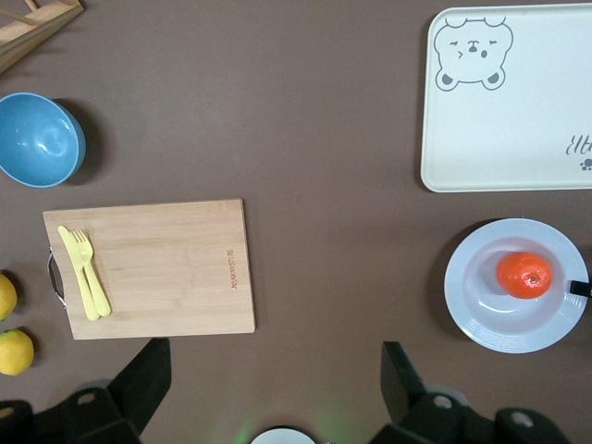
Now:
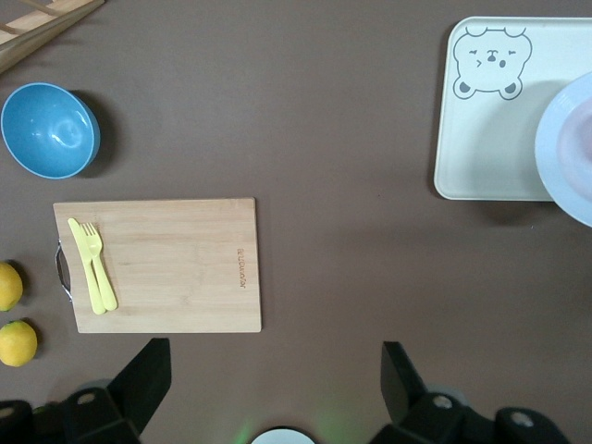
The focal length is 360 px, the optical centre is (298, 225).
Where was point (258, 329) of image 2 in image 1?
[252, 330]
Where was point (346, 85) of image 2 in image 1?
[328, 82]
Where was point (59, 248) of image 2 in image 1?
[51, 256]
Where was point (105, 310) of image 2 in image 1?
[99, 316]
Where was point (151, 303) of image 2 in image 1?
[144, 308]
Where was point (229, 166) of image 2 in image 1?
[215, 168]
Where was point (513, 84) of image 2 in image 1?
[496, 74]
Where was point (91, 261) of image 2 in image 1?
[82, 268]
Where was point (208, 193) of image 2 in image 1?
[196, 196]
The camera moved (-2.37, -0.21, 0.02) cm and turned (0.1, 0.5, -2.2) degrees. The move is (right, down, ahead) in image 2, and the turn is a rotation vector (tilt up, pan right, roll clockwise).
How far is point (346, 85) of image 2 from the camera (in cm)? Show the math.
Match in image 1: (328, 82)
Lens distortion: small
With the camera's turn undone = (328, 82) rotated by (-0.1, -0.5, 2.2) degrees = (330, 84)
Shift in x = 330 - 346 = -16 px
Pixels from centre = 330 - 298 = 32 px
Depth = (focal length · move right - pixels from centre · move ahead) / shift = (360 · (-2.37) - 32 · 0.02) / (-16) = (-853.2 - 0.64) / (-16) = -853.84 / (-16) = 53.4 cm
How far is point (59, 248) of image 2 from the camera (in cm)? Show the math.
Match in image 1: (51, 256)
Lens distortion: small
With the camera's turn undone = (51, 256) rotated by (-0.1, -0.5, 2.2) degrees = (45, 247)
Shift in x = 45 - 59 = -14 px
Pixels from centre = 45 - 298 = -253 px
Depth = (focal length · move right - pixels from centre · move ahead) / shift = (360 · (-2.37) - (-253) · 0.02) / (-14) = (-853.2 - (-5.06)) / (-14) = -848.14 / (-14) = 60.6 cm
